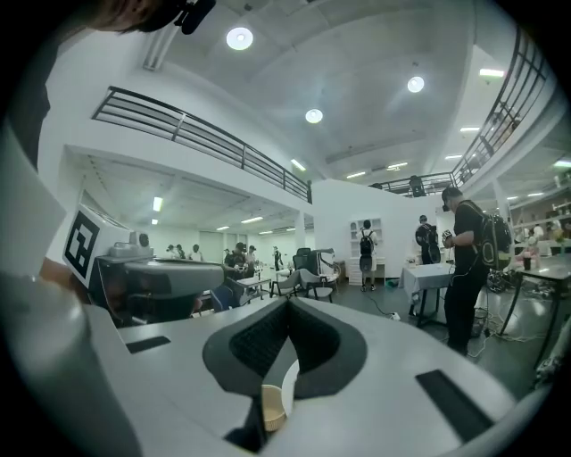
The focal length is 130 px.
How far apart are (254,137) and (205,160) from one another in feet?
7.712

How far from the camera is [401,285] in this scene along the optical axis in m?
1.667

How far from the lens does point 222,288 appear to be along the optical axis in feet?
4.650

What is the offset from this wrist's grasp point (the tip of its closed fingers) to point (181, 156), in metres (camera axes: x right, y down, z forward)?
(-1.717, -1.253, 1.581)

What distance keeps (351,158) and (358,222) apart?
16.454 ft

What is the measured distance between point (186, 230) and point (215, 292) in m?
5.737

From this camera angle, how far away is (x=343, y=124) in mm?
4713

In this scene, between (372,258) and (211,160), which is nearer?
(211,160)

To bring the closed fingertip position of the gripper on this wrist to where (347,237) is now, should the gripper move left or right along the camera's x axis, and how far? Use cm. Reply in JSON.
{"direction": "right", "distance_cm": 202.2}

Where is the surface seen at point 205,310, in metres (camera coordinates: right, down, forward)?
(-1.517, 1.470, 2.048)

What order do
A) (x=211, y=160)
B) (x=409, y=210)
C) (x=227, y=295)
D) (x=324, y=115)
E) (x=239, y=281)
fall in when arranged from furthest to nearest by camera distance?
(x=324, y=115), (x=409, y=210), (x=239, y=281), (x=211, y=160), (x=227, y=295)

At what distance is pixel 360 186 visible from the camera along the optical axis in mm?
4245

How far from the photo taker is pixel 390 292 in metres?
2.617

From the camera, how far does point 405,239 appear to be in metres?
3.339

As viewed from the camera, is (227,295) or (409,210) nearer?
(227,295)

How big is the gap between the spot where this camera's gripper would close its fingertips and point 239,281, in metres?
3.101

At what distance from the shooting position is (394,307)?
187.6cm

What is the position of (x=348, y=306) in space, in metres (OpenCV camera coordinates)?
(1.187, 1.493, 2.311)

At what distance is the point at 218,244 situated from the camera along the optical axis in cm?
616.5

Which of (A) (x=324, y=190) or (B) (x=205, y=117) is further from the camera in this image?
(A) (x=324, y=190)

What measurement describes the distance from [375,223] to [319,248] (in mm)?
2140

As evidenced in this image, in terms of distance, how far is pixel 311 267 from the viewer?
3.079m

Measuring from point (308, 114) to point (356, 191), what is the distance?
3.027 metres

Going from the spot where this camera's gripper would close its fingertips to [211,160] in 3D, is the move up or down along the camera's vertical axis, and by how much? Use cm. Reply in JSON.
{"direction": "up", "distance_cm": 134.0}

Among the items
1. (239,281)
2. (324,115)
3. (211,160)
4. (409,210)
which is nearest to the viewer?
(211,160)

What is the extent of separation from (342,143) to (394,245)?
5.451 metres

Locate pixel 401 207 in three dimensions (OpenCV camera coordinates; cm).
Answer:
(357.5, -72.9, 349.4)
